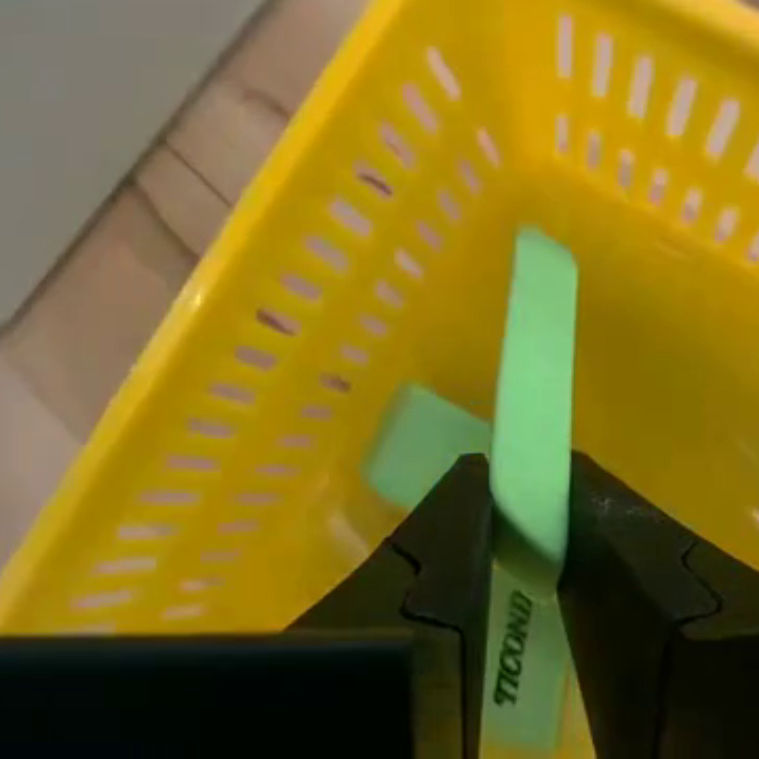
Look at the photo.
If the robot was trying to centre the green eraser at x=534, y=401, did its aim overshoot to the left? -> yes
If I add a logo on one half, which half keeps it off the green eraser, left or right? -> left
